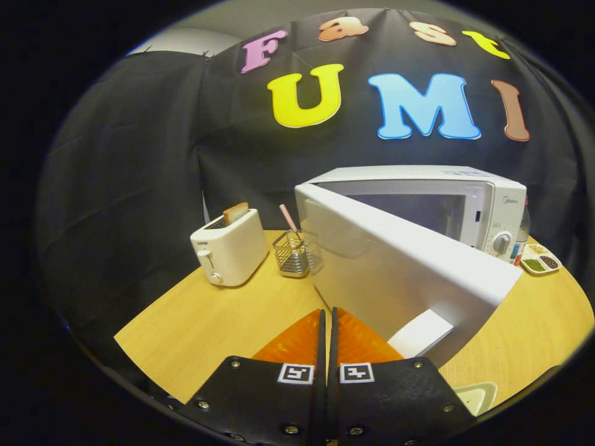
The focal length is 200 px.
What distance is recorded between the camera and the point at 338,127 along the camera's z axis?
0.623m

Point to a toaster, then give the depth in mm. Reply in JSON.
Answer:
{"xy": [230, 248], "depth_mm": 453}

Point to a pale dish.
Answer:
[478,396]

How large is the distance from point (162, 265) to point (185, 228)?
0.733 ft

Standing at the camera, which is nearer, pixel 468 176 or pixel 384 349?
pixel 384 349

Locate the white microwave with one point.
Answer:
(426, 204)

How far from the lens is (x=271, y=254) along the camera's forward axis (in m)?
0.633

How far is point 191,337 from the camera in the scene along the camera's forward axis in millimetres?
310

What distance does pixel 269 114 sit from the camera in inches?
27.60

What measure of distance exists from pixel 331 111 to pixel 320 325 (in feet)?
2.388

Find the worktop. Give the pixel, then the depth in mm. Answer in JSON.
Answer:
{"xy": [203, 323], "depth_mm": 356}

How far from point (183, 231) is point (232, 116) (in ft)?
2.041

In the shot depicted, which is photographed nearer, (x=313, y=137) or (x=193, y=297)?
(x=193, y=297)

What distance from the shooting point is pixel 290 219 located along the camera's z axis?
567 mm

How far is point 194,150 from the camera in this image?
84.2 centimetres

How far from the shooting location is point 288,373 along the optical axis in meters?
0.061

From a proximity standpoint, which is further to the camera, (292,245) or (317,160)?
(317,160)

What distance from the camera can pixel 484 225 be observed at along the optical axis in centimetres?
23.4

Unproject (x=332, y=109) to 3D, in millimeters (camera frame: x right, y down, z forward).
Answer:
(103, -459, 604)

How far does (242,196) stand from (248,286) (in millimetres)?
510

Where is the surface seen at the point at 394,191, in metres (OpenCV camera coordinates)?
(0.158, -0.063, 0.304)
